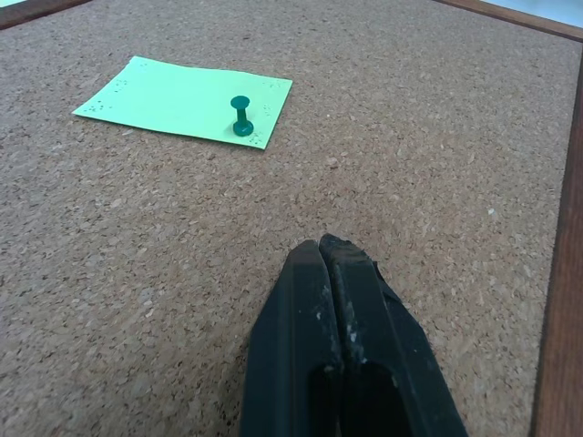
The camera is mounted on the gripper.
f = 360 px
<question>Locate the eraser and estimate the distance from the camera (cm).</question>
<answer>I can't spot any eraser.</answer>
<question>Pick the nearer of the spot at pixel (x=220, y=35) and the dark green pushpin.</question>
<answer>Pretty sure it's the dark green pushpin.</answer>
